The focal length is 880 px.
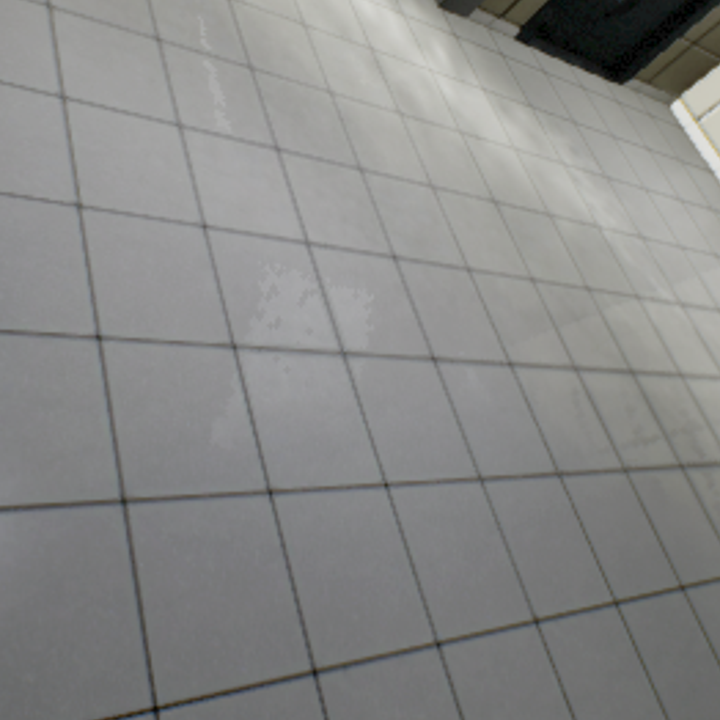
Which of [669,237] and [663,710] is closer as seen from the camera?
[663,710]

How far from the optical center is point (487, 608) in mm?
3239

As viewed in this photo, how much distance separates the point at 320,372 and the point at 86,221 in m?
0.99

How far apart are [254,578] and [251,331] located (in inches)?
33.0

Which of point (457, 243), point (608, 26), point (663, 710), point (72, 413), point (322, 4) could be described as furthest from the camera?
point (608, 26)

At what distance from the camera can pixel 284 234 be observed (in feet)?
11.5

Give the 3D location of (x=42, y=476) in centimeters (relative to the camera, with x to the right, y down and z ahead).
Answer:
(-84, 28, 240)

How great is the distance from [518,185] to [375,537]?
8.81ft

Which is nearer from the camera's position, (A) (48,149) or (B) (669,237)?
(A) (48,149)

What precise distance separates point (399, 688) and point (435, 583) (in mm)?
385

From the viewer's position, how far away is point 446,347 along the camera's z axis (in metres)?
3.82

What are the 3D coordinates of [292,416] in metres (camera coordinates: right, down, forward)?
(-0.23, 0.16, 3.07)

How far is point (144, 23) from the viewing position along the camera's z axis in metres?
3.58

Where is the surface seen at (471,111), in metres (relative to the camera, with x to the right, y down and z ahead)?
(0.68, -1.52, 5.19)

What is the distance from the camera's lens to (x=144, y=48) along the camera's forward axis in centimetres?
350

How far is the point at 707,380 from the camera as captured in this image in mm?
5273

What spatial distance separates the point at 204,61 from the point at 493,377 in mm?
1878

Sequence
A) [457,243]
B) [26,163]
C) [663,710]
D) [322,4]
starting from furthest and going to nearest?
1. [322,4]
2. [457,243]
3. [663,710]
4. [26,163]

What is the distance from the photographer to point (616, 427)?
4373 mm

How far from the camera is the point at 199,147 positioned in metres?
3.42

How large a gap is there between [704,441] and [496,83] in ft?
8.20

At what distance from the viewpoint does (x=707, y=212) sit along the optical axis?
6.89 metres

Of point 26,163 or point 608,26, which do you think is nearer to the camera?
point 26,163
